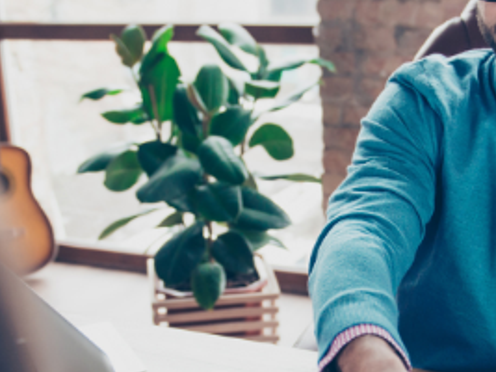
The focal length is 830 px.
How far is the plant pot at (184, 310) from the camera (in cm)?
239.6
